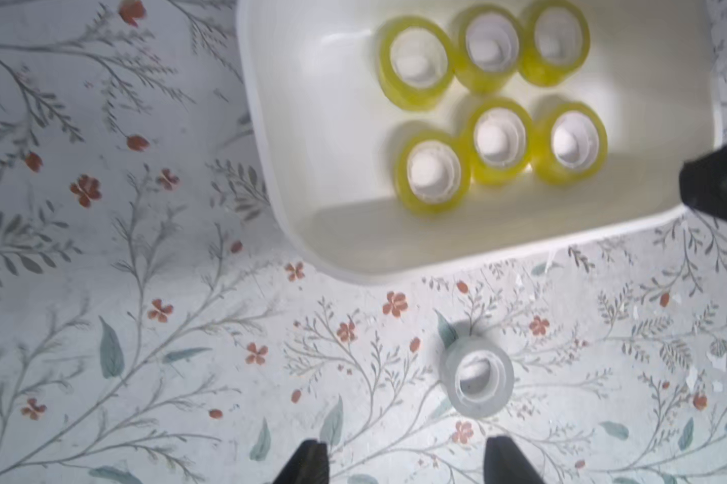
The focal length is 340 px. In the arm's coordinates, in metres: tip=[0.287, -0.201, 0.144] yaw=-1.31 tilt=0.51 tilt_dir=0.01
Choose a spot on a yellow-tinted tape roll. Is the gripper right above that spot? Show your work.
Yellow-tinted tape roll: pixel (556, 41)
Spot straight below the gripper: (373, 347)
Error right in the image: about 0.122 m
Error up in the image: about 0.194 m
Image right, in the arm's axes = (cos(yaw), sin(yaw)) = (cos(-1.31), sin(-1.31)) = (0.258, -0.966)
Image up, in the arm's axes = (-sin(yaw), cos(yaw)) = (0.966, 0.258)
Move = error right * image right + error up * image up = 0.122 * (0.258, -0.966) + 0.194 * (0.966, 0.258) = (0.219, -0.068) m
Goal = tip + move = (0.287, -0.201) + (0.219, -0.068) = (0.506, -0.269) m
Length of the move = sqrt(0.219^2 + (-0.068)^2) = 0.229 m
Lined up (within 0.02 m)? 0.229 >= 0.02, so no
